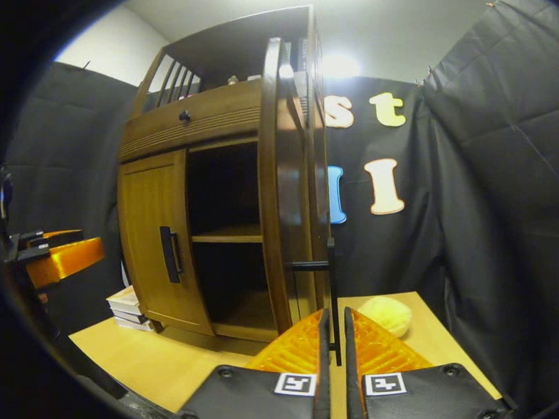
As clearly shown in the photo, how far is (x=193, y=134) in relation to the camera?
0.44m

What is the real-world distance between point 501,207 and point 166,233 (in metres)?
0.95

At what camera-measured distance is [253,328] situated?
0.45 meters

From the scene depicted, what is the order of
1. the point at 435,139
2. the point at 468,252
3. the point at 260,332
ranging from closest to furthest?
the point at 260,332 → the point at 468,252 → the point at 435,139

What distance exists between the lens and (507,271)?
44.5 cm

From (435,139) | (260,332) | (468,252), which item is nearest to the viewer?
(260,332)

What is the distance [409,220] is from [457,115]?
0.61 m

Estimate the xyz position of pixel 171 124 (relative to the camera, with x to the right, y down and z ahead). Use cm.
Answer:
(-26.5, -21.9, 46.4)

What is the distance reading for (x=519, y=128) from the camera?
34.6 cm

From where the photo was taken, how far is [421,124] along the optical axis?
0.95 meters

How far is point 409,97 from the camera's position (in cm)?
98.2

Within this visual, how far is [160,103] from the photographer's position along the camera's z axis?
706mm

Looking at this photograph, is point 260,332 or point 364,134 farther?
point 364,134

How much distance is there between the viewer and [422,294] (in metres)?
0.89

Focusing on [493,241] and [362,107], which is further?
[362,107]

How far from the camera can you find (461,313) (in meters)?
0.61

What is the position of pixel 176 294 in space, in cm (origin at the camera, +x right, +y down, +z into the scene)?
(-25.6, 21.8, 47.3)

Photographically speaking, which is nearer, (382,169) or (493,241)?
(493,241)

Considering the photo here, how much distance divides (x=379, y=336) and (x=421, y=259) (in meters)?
1.06

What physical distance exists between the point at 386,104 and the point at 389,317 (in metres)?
1.17

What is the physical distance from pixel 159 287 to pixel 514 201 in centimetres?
104.7

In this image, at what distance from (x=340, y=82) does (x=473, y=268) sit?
4.243ft

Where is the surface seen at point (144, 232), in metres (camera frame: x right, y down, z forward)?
(-0.340, 0.061, 0.496)
